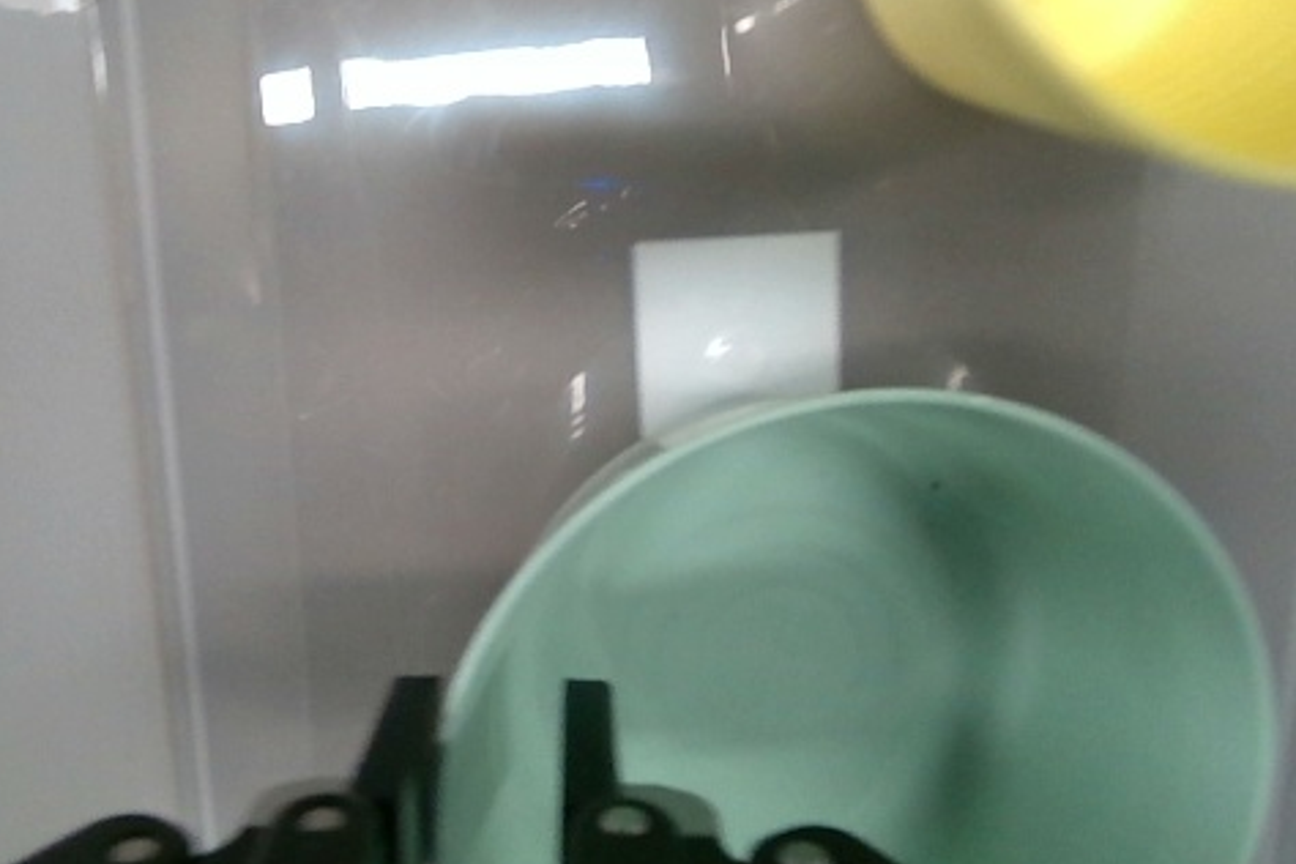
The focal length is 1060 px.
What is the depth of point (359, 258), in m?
0.19
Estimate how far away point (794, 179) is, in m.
0.18
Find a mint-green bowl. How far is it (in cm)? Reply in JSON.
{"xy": [920, 622], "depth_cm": 18.9}
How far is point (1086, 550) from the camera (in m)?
0.16
